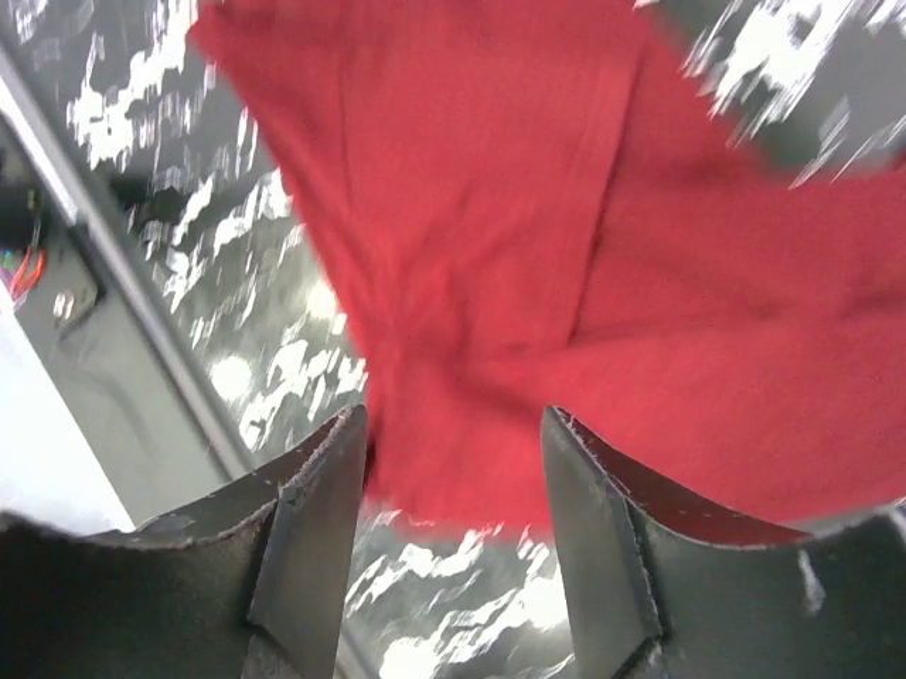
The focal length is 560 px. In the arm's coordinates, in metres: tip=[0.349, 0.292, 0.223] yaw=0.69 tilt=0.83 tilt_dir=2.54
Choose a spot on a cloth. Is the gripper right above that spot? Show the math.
Cloth: at (566, 255)
Where the gripper would land: (554, 348)
Offset right in the picture ≈ 0.008 m
Offset up in the picture ≈ 0.057 m
Picture right, in the arm's axes = (cos(yaw), sin(yaw)) = (cos(0.69), sin(0.69)) = (0.771, 0.637)
Picture up, in the arm's axes = (-sin(yaw), cos(yaw)) = (-0.637, 0.771)
Move = offset right * picture right + offset up * picture up = 0.008 * (0.771, 0.637) + 0.057 * (-0.637, 0.771) = (-0.030, 0.049) m
New position = tip + move = (0.349, 0.292) + (-0.030, 0.049) = (0.319, 0.341) m
Distance to move = sqrt((-0.030)^2 + 0.049^2) = 0.057 m
Lined up (within 0.02 m)? 0.057 >= 0.02, so no
